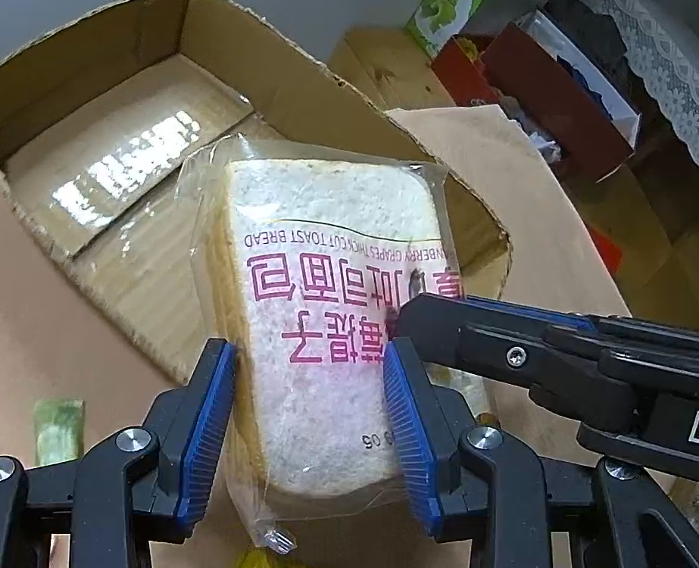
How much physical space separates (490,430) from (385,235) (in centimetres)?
7.7

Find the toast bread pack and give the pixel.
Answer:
[322,334]

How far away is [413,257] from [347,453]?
0.064 m

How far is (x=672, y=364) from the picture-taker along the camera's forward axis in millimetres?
68

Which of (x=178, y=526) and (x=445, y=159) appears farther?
(x=445, y=159)

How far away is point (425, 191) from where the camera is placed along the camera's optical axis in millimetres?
162

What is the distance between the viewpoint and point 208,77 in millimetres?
276

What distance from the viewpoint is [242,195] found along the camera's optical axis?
12.8cm

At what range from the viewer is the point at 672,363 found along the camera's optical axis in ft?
0.222

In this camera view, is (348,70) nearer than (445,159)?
No

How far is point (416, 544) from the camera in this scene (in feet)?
0.748

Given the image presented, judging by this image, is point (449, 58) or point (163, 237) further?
point (449, 58)

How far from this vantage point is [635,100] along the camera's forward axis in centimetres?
95.9

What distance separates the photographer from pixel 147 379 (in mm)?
206

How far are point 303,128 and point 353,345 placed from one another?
0.624ft

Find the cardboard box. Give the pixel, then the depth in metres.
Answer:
[201, 92], 0.270 metres

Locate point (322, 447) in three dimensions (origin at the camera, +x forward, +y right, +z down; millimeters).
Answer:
(114, -6, 42)

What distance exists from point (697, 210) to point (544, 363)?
151.7cm

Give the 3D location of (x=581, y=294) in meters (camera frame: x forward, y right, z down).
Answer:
(0.355, 0.194, 0.013)
